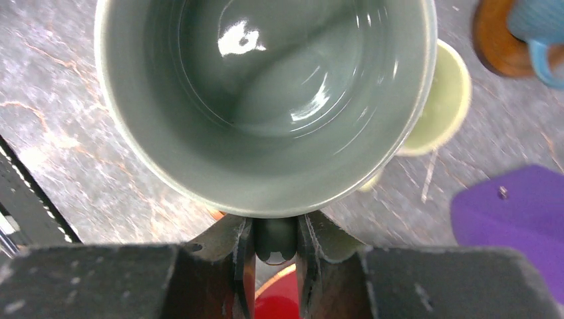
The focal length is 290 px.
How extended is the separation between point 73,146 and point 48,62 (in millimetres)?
89

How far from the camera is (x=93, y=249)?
3.4 cm

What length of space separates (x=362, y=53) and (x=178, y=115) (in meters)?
0.076

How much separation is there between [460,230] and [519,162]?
0.333ft

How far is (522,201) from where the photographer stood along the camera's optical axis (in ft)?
1.087

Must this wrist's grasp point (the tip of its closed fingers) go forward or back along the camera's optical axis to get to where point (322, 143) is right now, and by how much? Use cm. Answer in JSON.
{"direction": "back", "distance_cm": 3.1}

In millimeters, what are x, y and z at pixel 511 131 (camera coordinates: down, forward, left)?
(-32, 316, -256)

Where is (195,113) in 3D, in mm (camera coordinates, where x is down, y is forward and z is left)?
(-20, 121, 36)

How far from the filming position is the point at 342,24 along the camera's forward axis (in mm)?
119

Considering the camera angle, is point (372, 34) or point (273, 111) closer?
point (372, 34)

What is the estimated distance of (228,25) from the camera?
124 mm

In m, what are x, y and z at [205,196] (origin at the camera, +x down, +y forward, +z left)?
(0.012, 0.094, 0.025)

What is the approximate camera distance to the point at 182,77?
0.394 feet

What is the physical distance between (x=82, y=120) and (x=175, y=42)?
0.257 meters

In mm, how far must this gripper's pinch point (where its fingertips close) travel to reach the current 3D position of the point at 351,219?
208

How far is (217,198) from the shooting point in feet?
0.315

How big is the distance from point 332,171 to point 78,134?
0.316 metres

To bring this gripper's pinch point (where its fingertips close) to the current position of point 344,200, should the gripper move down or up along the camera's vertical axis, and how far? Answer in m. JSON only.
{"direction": "down", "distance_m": 0.029}

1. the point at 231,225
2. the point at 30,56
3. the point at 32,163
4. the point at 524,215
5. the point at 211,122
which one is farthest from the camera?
the point at 524,215

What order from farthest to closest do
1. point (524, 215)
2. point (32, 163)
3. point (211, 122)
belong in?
point (524, 215) → point (32, 163) → point (211, 122)

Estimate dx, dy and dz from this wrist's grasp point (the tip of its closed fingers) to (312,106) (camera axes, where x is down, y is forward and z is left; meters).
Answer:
(-0.042, -0.019, -0.016)

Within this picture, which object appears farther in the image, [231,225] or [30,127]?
[30,127]

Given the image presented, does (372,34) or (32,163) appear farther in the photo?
(32,163)

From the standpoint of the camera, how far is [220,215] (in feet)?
1.034

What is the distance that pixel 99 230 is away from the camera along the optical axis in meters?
0.329

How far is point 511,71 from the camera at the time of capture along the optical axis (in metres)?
0.294

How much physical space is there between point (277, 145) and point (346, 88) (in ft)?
0.126
